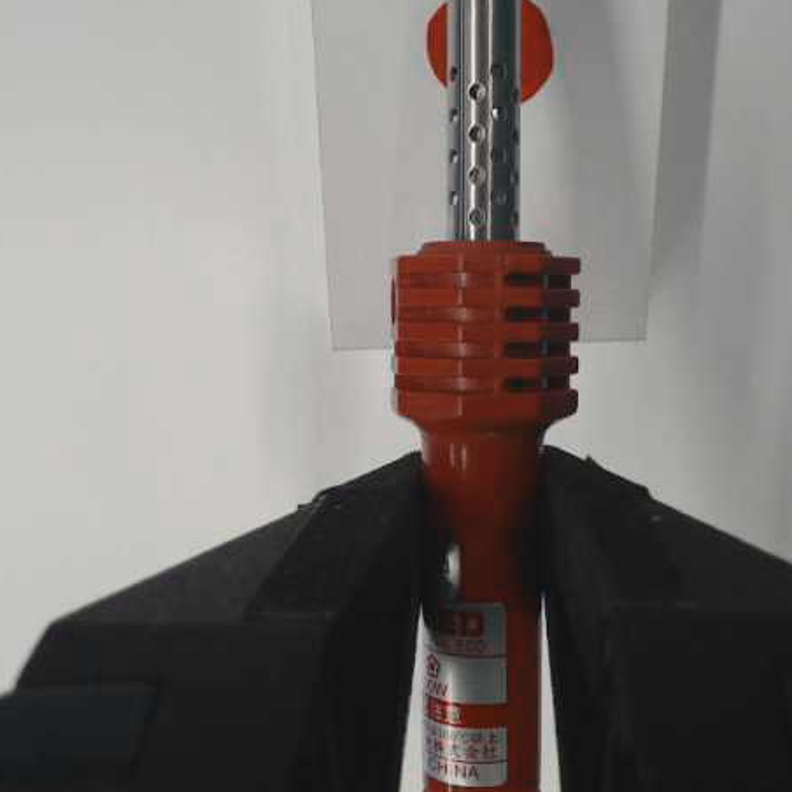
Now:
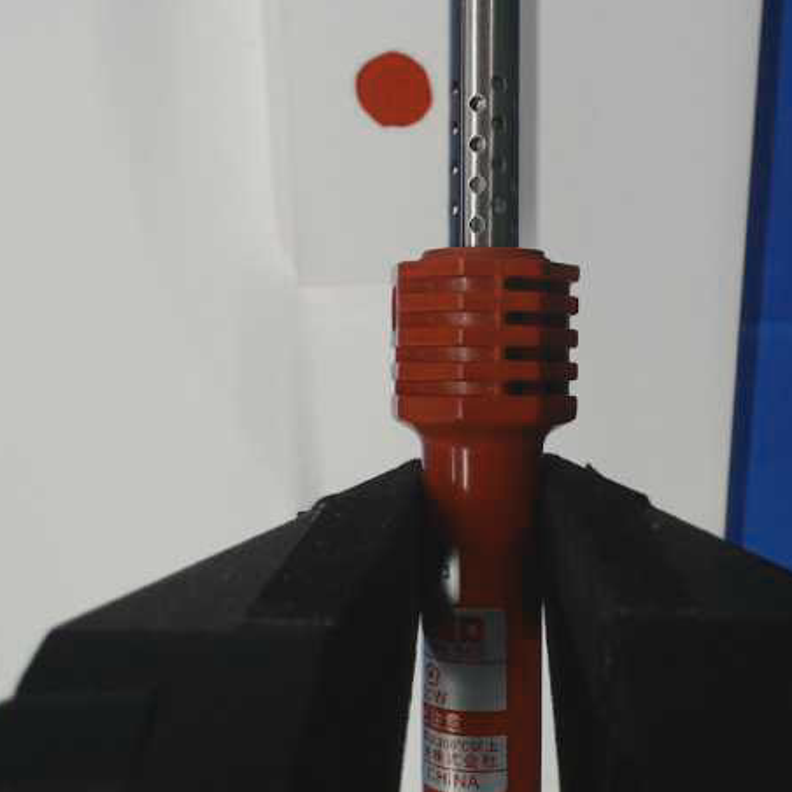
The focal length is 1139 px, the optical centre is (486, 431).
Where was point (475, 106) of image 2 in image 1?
moved
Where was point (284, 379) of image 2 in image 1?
[316, 453]
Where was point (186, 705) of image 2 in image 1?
on the gripper
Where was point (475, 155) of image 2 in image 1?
moved
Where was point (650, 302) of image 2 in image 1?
out of view
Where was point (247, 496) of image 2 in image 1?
hidden
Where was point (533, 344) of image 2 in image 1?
moved
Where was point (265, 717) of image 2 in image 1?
on the gripper
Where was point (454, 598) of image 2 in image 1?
moved
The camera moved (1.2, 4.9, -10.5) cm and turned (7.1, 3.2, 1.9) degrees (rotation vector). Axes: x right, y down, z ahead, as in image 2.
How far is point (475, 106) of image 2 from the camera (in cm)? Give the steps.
Match in image 1: it moved, so can't triangulate
Depth by eye ≈ 14.9 cm
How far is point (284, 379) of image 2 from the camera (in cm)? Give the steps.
Match in image 1: (316, 453)
Lens distortion: small
Without the rotation = (316, 453) rotated by (-7.1, -3.2, -1.9) degrees = (251, 603)
Disparity in y = 603 - 379 = 224 px
Pixels from centre = 603 - 431 = 172 px
Depth = (focal length × move down - pixels from centre × move ahead) / disparity = (1139 × 4.9 - 172 × (-10.5)) / 224 = (5581.1 - (-1806)) / 224 = 7387.1 / 224 = 33.0 cm
